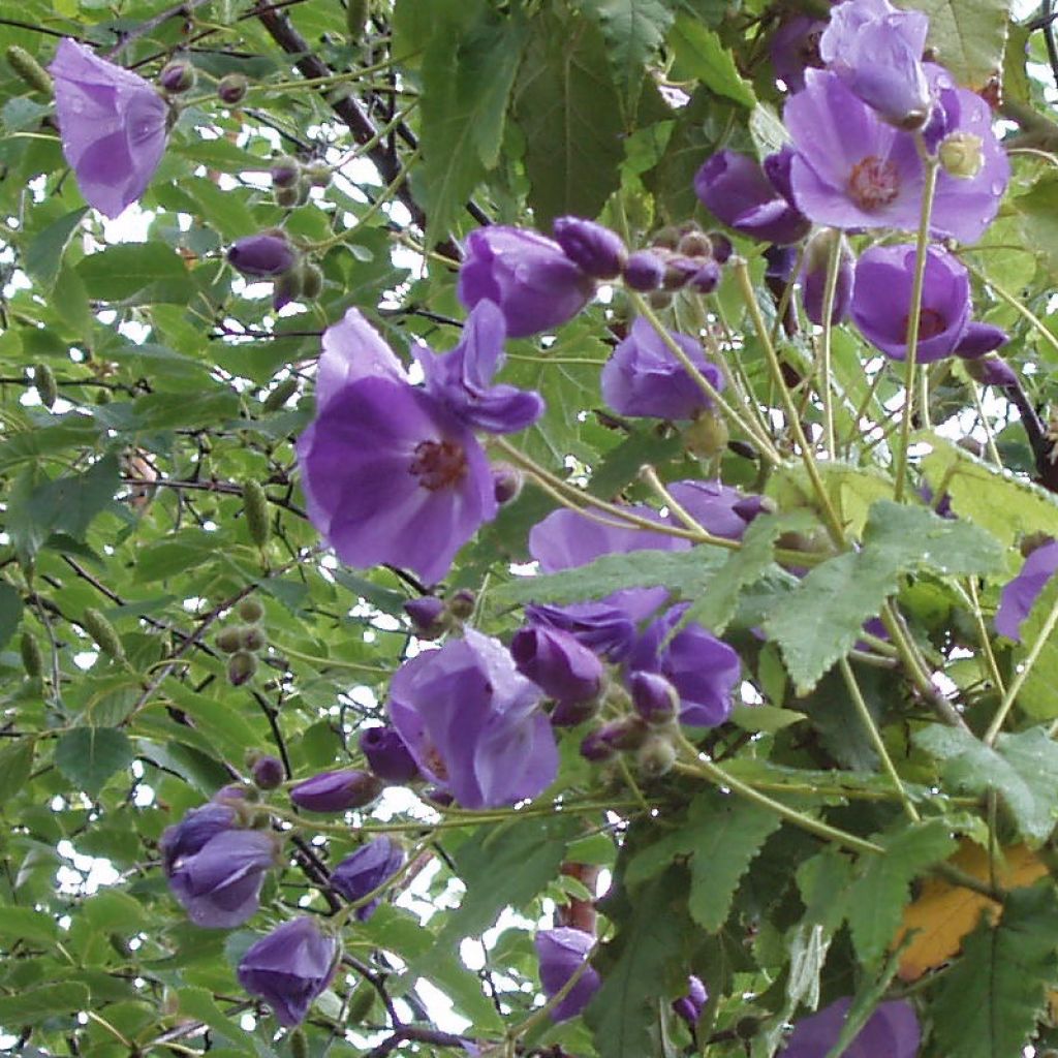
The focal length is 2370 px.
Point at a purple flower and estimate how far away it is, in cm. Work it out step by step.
Pixel: (389, 461)
Endpoints: (329, 328), (439, 578)
Size in the image = sqrt((439 - 329)**2 + (578 - 328)**2) = 273 px
Physical size ~ 7.3 cm
Distance = focal length * physical size / size in the image = 2370 * 7.3 / 273 = 63.4 cm
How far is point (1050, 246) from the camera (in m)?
0.75
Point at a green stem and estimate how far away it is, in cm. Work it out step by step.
Pixel: (915, 323)
Endpoints: (899, 498), (928, 156)
Size in the image = sqrt((928 - 899)**2 + (498 - 156)**2) = 343 px
Physical size ~ 9.2 cm
Distance = focal length * physical size / size in the image = 2370 * 9.2 / 343 = 63.6 cm
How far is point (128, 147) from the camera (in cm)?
83.7
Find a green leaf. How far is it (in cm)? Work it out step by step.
Pixel: (869, 583)
Endpoints: (780, 645), (966, 522)
Size in the image = sqrt((966 - 780)**2 + (645 - 522)**2) = 223 px
Physical size ~ 5.4 cm
Distance = focal length * physical size / size in the image = 2370 * 5.4 / 223 = 57.4 cm
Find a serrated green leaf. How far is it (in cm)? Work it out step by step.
Pixel: (892, 884)
Endpoints: (856, 953), (931, 819)
Size in the image = sqrt((931 - 856)**2 + (953 - 819)**2) = 154 px
Physical size ~ 3.8 cm
Distance = focal length * physical size / size in the image = 2370 * 3.8 / 154 = 58.5 cm
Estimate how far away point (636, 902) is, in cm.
70.2
